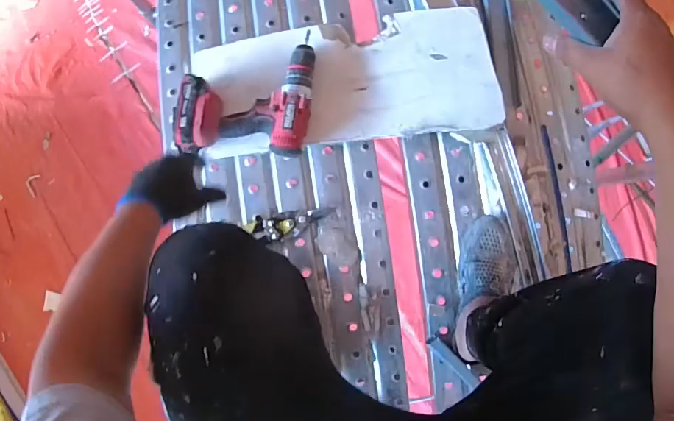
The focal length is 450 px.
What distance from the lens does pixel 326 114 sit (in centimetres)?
76.4

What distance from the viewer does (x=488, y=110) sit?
2.416ft

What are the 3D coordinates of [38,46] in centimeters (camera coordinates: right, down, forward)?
(-233.6, -136.0, 283.8)

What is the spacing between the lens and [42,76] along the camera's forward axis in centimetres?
279.8

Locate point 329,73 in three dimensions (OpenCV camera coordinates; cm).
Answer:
(-1.3, -23.8, 76.1)

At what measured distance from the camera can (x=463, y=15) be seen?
0.742 m

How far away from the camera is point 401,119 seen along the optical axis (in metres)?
0.744

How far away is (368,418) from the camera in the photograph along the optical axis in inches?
16.22

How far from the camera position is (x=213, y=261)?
350 millimetres

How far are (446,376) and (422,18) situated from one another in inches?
25.38

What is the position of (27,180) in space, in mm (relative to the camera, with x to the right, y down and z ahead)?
(-2348, -280, 2854)

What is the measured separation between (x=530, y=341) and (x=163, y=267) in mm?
374

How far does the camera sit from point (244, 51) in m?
0.780

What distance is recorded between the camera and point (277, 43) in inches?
30.08
